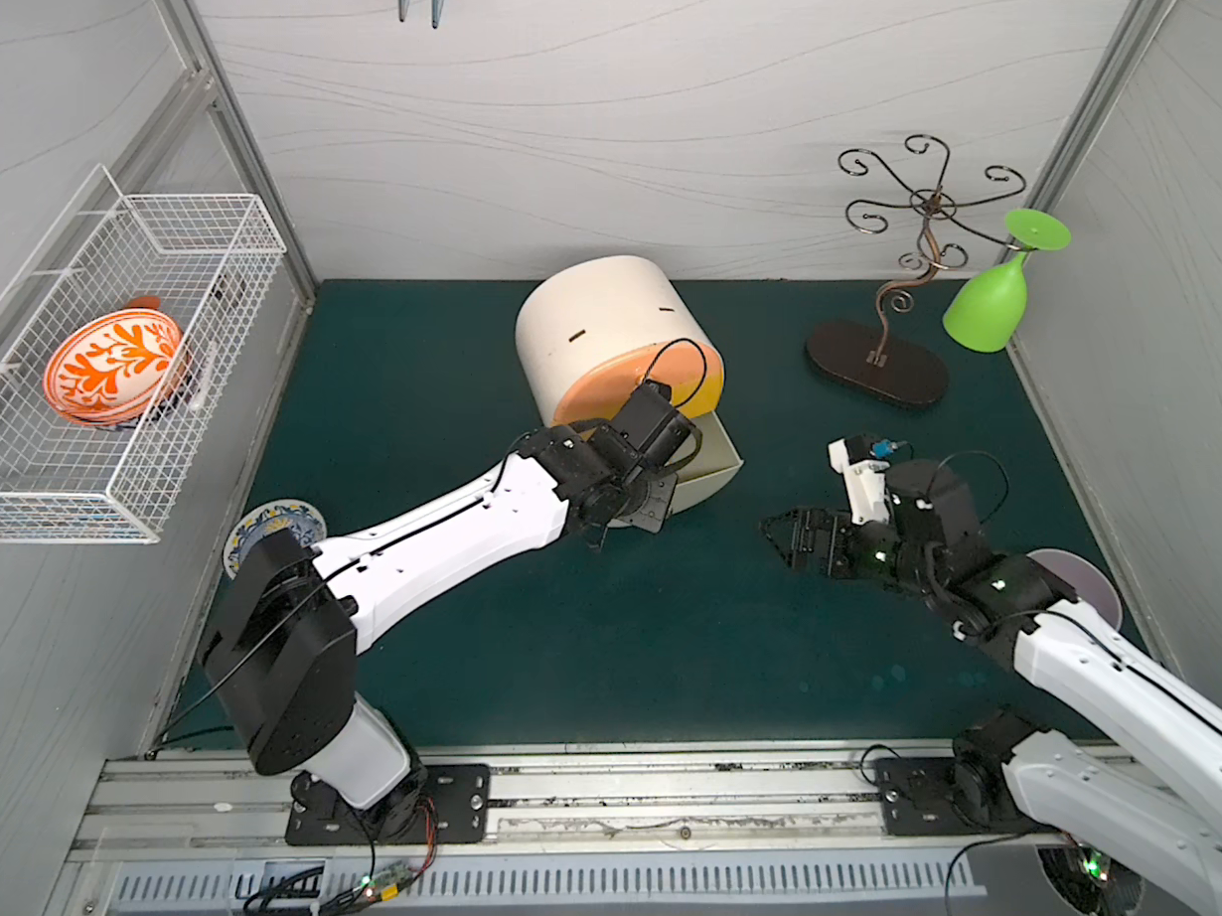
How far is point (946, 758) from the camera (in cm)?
77.2
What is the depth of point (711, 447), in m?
0.934
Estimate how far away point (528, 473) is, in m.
0.564
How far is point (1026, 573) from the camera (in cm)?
59.5
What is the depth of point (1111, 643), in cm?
53.1
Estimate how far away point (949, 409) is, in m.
1.092
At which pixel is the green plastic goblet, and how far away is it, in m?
(986, 316), 0.888 m
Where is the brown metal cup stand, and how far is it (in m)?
(880, 364), 1.114 m
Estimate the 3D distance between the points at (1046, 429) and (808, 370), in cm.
35.5
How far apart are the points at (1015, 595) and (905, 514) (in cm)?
10.3
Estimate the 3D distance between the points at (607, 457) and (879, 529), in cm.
28.7
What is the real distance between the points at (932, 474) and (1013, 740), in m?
0.273
